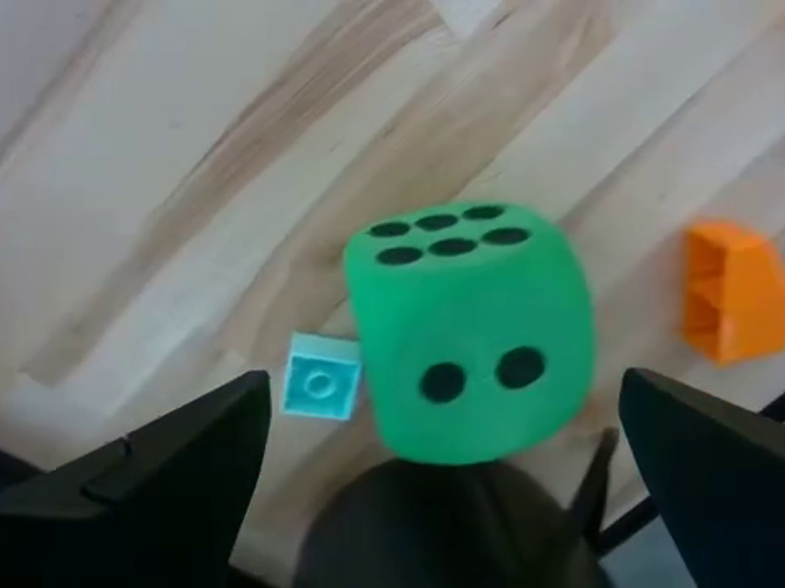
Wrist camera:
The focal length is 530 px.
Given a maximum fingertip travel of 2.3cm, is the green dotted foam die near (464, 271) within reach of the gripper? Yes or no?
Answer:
No
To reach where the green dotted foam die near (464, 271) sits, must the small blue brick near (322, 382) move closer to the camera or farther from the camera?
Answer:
Closer
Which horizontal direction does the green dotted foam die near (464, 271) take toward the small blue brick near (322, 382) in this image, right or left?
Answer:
Left
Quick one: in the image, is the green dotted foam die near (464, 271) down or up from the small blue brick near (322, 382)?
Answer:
Up
